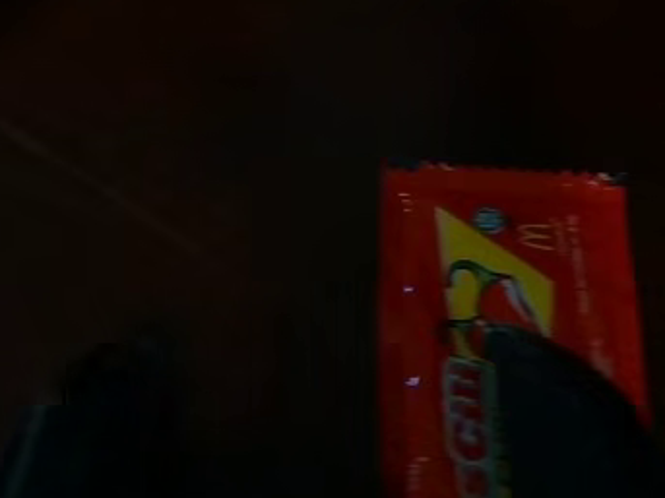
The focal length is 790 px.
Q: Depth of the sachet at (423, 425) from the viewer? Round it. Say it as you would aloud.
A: ten centimetres
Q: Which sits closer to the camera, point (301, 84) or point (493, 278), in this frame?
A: point (493, 278)
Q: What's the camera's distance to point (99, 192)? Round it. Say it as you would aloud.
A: thirteen centimetres
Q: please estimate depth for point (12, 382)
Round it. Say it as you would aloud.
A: eleven centimetres
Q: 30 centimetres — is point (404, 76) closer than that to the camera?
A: yep
